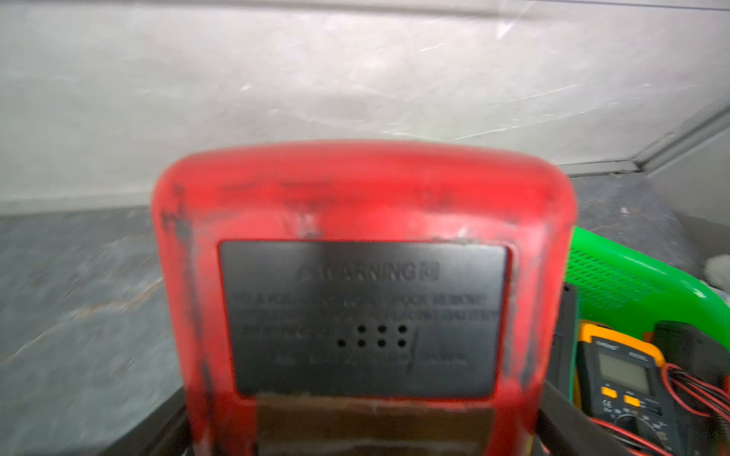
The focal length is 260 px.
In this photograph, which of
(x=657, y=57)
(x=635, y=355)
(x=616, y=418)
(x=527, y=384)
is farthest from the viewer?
(x=657, y=57)

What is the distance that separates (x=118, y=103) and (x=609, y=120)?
625mm

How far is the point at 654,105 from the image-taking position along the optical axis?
0.374m

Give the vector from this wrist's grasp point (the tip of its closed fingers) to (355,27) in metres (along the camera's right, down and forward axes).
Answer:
(-0.008, -0.209, 0.130)

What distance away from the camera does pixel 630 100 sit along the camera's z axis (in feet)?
1.167

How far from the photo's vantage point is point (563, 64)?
29.1 cm

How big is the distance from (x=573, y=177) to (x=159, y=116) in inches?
23.88

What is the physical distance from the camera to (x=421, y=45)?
24.8 cm

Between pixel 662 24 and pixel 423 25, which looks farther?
pixel 662 24

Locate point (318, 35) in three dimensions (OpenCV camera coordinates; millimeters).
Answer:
(-41, -151, 227)

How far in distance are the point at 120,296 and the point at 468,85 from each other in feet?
1.494

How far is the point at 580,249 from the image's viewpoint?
288mm

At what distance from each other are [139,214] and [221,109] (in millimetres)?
184

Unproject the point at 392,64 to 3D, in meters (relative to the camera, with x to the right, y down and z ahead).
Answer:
(0.028, -0.146, 0.260)

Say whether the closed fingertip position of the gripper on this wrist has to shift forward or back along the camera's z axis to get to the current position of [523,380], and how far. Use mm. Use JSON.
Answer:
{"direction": "back", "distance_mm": 40}

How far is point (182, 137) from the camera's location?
0.291 metres

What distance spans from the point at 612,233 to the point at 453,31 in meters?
0.392

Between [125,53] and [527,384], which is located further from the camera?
[125,53]

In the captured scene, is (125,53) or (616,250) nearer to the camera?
(125,53)

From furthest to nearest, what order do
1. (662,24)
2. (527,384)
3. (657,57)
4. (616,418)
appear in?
(657,57)
(662,24)
(616,418)
(527,384)

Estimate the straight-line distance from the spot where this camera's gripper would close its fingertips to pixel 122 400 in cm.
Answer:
30.5

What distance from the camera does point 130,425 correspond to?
242 millimetres

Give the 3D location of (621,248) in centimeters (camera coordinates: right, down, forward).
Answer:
(28.2, 3.2, 27.9)

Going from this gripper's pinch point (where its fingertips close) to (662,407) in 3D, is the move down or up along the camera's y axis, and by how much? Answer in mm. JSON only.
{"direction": "down", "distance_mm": 98}

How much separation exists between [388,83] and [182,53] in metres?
0.193

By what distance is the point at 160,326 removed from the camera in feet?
0.914

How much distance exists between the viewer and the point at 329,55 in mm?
243
